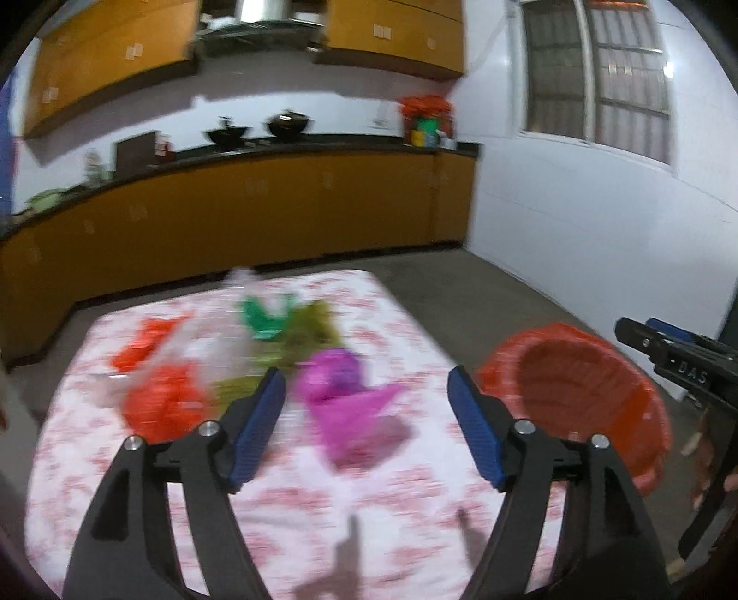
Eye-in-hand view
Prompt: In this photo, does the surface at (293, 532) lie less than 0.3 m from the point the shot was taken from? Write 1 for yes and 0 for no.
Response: 1

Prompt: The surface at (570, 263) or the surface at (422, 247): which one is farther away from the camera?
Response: surface at (422, 247)

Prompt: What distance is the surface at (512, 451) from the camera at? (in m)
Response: 0.06

